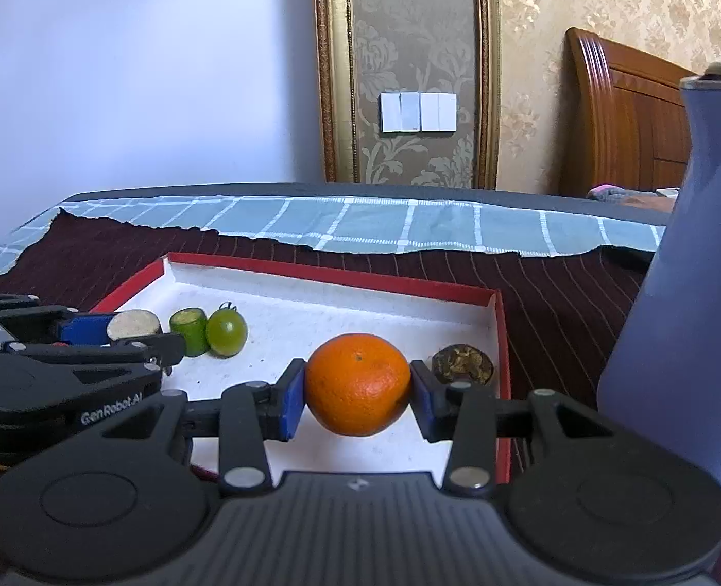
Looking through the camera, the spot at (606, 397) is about 21.1 centimeters away.
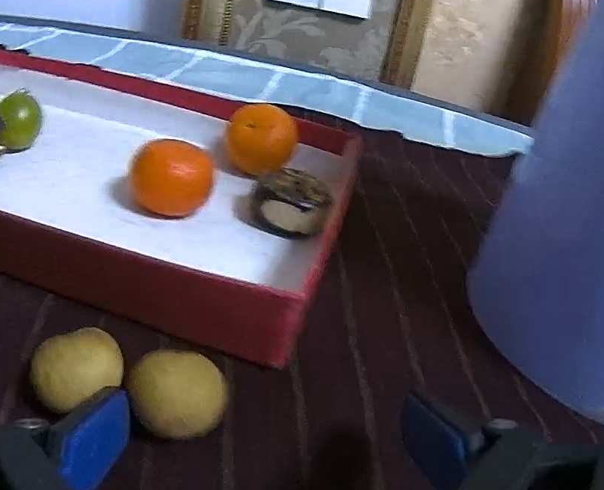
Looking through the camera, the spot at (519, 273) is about 23.4 centimeters away.
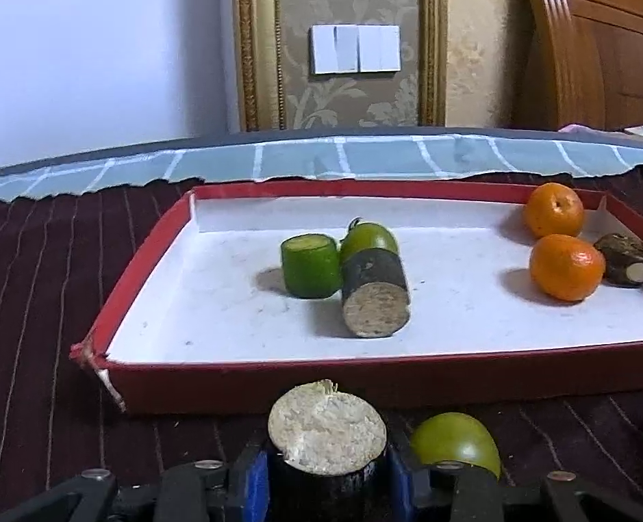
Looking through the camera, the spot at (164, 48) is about 84.3 centimeters away.
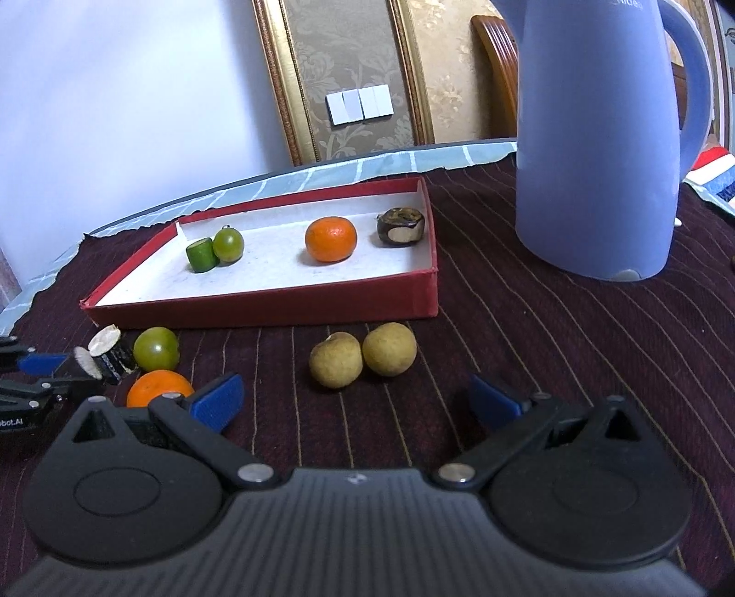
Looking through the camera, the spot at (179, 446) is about 6.8 centimeters away.
